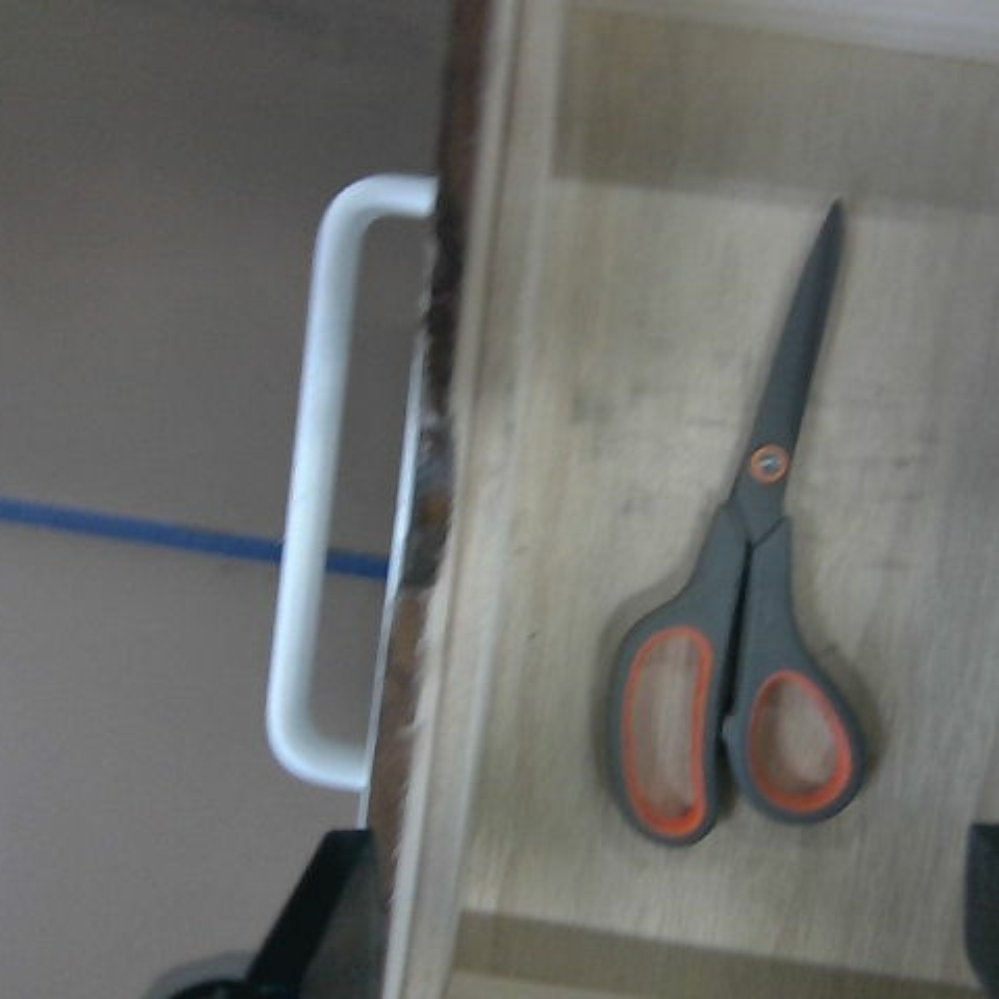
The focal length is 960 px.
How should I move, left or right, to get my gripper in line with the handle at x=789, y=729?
right
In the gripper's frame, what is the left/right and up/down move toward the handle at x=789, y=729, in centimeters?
right: 4.8 centimeters; down: 2.6 centimeters
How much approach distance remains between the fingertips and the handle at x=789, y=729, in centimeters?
13.2 centimeters
